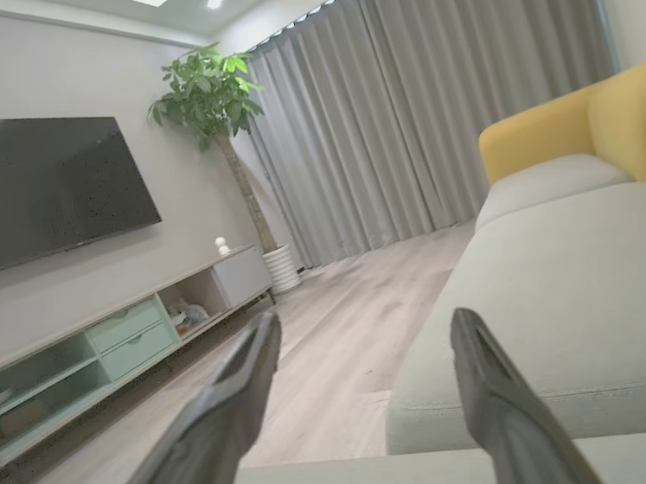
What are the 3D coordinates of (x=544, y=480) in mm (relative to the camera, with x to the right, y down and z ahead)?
(33, 36, 57)

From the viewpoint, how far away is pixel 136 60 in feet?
10.62

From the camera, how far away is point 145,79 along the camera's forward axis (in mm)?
3261

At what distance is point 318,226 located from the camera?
4.06m

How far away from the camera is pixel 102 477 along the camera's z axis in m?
1.51

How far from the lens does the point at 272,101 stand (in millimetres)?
3958

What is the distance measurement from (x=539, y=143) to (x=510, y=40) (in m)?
1.11

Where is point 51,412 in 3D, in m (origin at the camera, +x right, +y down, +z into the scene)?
(-1.227, 0.772, 1.934)

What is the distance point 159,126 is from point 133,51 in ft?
1.82

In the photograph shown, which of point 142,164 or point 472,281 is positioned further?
point 142,164

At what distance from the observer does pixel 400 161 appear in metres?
3.60

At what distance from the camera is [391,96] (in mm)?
3505

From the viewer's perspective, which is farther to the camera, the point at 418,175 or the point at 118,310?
the point at 418,175

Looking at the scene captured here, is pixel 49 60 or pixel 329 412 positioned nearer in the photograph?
pixel 329 412

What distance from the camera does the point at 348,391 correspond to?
139.3cm

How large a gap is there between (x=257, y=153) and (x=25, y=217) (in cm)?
222.7

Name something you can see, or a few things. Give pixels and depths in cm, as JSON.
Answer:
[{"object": "wall television", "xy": [21, 187], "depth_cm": 224.2}, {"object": "low cabinet", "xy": [90, 351], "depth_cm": 201.5}, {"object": "potted plant", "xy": [207, 92], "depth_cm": 318.9}]

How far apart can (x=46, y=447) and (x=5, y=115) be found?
169.2cm
